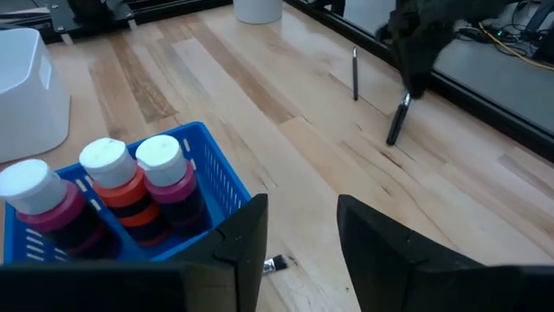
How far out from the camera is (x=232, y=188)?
8.78 inches

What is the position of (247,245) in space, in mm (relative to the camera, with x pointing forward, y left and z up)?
(67, 7, -21)

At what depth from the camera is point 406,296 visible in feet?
0.20

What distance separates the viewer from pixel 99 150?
174 mm

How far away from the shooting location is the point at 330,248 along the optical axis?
0.24m

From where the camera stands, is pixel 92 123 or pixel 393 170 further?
pixel 92 123

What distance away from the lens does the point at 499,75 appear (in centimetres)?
198.2

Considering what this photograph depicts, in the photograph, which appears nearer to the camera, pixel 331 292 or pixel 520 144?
pixel 331 292

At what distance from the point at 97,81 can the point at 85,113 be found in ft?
0.23

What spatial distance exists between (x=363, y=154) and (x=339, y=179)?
0.154 feet

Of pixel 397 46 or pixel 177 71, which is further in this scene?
pixel 177 71

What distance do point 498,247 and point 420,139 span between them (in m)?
0.13

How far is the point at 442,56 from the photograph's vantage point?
7.107 ft

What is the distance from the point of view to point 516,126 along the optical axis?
325 millimetres

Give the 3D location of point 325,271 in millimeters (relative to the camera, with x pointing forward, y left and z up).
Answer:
(228, -39, -92)

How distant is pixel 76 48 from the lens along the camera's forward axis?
0.47 metres

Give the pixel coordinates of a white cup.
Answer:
(257,9)

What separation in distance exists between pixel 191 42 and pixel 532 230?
20.27 inches
